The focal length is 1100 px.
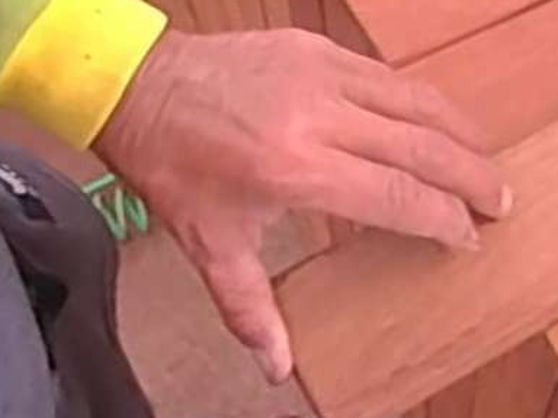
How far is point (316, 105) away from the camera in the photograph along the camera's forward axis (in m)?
0.377

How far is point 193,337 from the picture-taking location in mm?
1330

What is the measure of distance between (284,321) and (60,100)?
10.9cm

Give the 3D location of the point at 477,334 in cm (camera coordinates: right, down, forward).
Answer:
(7.3, 4.7, 40.4)

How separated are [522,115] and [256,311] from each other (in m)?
0.149

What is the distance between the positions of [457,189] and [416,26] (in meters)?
0.123

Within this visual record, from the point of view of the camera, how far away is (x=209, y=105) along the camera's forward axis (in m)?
0.381

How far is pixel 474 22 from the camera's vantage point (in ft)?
1.600

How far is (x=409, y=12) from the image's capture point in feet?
1.623

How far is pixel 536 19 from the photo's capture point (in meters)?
0.485

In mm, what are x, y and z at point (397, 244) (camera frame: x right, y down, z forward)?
(46, 14, 425)

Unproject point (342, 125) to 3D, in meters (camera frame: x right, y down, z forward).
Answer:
(0.022, -0.029, 0.379)

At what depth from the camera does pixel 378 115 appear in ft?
1.267

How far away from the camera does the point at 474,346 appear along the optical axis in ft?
1.324

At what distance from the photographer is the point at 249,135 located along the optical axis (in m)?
0.371

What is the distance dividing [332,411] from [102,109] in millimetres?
131
